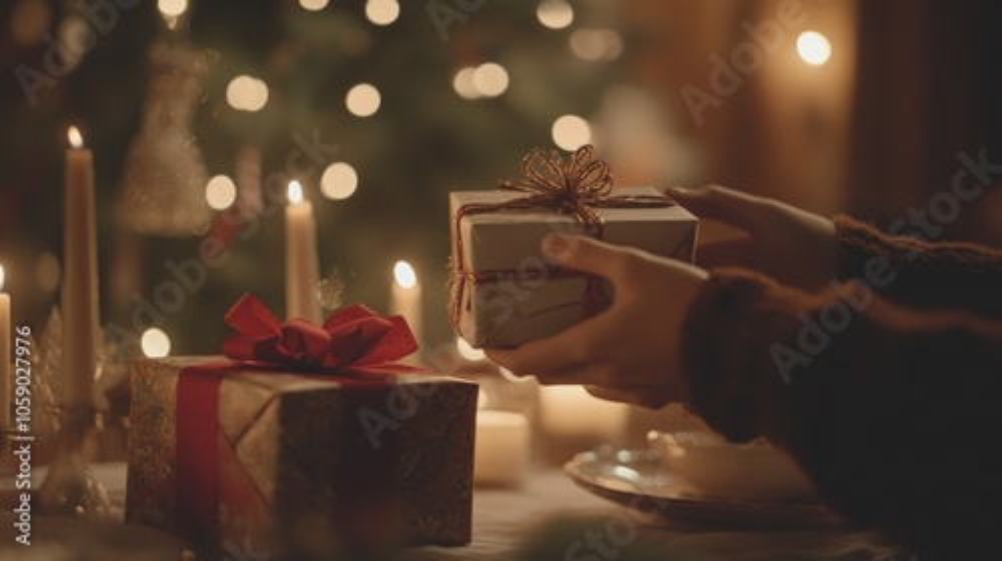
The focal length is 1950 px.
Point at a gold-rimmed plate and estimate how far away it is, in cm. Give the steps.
Position in the image: (680, 497)
Opposite edges: (564, 465), (846, 527)
Apparent size = √((846 - 564)² + (527 - 465)²) = 289 px
Actual size ≈ 22.3 cm
Distance = focal length × actual size / apparent size = 1950 × 22.3 / 289 = 150.5 cm
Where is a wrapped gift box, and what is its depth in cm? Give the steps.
Position in the image: (524, 261)
Opposite edges: (451, 295), (692, 215)
Apparent size = √((692 - 451)² + (295 - 215)²) = 254 px
Actual size ≈ 19.2 cm
Distance = focal length × actual size / apparent size = 1950 × 19.2 / 254 = 147.4 cm
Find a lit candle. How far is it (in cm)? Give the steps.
Position in the image: (79, 277)
Opposite edges: (79, 131), (79, 405)
Apparent size = 405 - 131 = 274 px
Actual size ≈ 20.4 cm
Distance = focal length × actual size / apparent size = 1950 × 20.4 / 274 = 145.2 cm
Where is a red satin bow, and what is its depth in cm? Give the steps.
Position in the image: (315, 341)
Opposite edges: (227, 339), (415, 345)
Apparent size = √((415 - 227)² + (345 - 339)²) = 188 px
Actual size ≈ 14.0 cm
Distance = focal length × actual size / apparent size = 1950 × 14.0 / 188 = 145.2 cm
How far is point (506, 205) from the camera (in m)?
1.47
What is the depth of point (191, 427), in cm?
144.9
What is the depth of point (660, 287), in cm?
141.2
